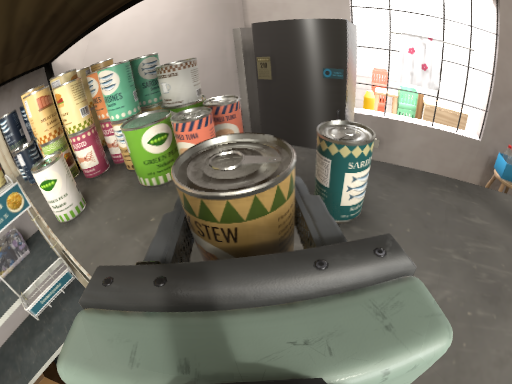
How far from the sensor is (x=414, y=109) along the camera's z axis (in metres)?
2.232

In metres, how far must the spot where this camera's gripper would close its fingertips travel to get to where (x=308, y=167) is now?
0.179

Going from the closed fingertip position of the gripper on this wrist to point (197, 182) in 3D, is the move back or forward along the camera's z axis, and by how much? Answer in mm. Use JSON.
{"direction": "back", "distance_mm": 57}

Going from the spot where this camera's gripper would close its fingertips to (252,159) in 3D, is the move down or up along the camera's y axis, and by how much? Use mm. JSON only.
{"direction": "up", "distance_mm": 18}

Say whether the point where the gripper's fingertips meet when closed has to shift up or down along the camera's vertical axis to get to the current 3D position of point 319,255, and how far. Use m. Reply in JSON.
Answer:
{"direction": "down", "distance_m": 0.018}

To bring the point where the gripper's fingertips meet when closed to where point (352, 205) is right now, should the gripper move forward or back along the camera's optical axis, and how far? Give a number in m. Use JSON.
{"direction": "forward", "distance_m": 0.052}

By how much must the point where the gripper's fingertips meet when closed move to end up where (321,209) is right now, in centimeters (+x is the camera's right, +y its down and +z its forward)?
(4.3, 0.7, -4.4)

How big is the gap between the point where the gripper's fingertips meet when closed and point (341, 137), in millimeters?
98

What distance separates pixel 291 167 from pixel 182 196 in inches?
1.95

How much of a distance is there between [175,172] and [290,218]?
0.061m

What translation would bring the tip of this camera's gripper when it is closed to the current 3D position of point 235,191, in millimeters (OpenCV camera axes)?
(2, -3, -72)

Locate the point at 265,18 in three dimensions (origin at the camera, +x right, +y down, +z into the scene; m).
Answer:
(0.080, -1.469, 1.681)

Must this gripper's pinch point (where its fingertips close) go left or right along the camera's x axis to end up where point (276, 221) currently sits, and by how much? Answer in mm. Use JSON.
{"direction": "right", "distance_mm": 19}

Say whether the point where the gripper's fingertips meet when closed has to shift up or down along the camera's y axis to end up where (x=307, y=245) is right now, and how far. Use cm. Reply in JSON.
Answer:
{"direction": "down", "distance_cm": 2.3}

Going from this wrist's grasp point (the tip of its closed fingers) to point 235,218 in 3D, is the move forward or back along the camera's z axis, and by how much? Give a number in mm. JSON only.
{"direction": "back", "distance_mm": 65}

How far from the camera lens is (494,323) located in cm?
10.6

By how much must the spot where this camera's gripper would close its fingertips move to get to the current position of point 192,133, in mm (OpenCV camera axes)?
(-65, -71, 109)

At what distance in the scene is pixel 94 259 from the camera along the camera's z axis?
8.28 inches

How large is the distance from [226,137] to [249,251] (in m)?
0.067

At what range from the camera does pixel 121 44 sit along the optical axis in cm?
94.5
